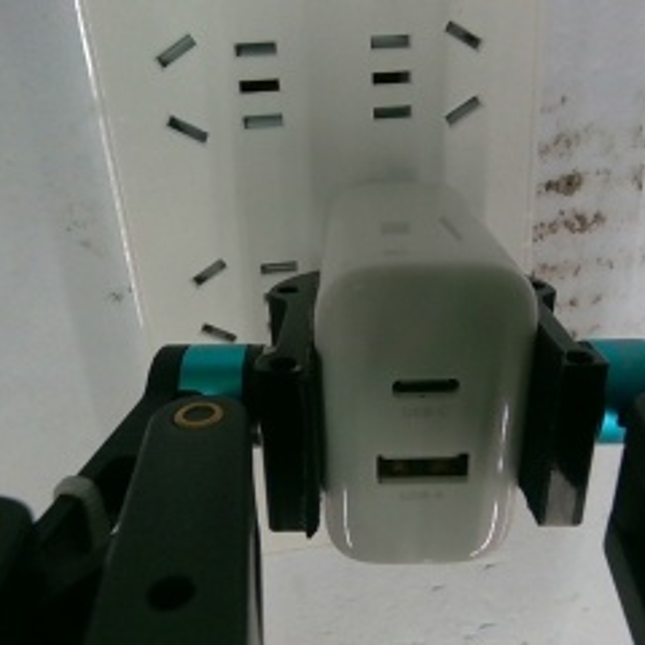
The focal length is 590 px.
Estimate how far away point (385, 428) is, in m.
0.086
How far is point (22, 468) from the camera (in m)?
0.163
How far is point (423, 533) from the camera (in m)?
0.093
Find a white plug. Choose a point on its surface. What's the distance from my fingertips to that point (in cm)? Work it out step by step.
Where the fingertips would meet: at (394, 367), depth ≈ 11.2 cm
White plug: at (425, 313), depth ≈ 8.0 cm
Ahead = object depth - fingertip depth = 8.0 - 11.2 = -3.2 cm
Right of the fingertips ≈ 0.2 cm
Down from the fingertips ≈ -1.0 cm
Straight-line distance = sqrt(ahead^2 + right^2 + down^2) = sqrt((-3.2)^2 + 0.2^2 + (-1.0)^2) = 3.4 cm
